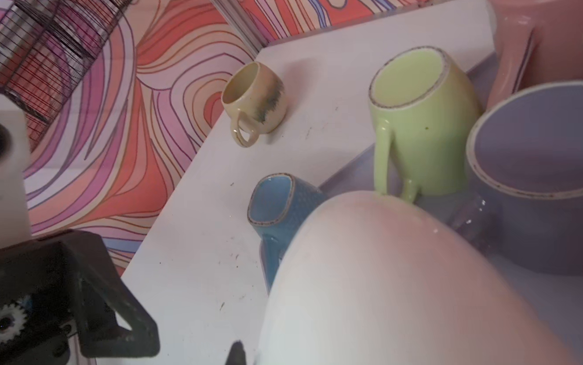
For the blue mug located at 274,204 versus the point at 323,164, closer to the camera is the blue mug located at 274,204.
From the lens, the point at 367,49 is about 46.9 cm away.
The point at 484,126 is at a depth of 20.5 cm.
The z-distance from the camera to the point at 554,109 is 18.7 cm.
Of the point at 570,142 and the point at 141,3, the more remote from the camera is the point at 141,3.
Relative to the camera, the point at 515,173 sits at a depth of 18.2 cm.
